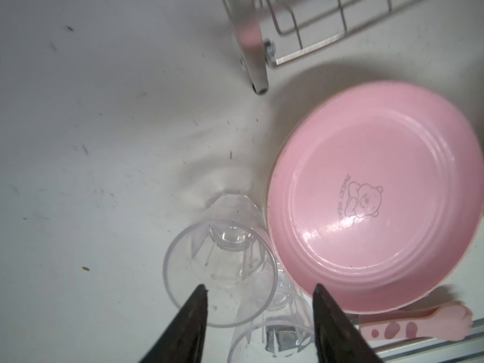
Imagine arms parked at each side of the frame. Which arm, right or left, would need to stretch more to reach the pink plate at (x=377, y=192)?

left

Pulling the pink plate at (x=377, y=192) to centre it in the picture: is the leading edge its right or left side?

left

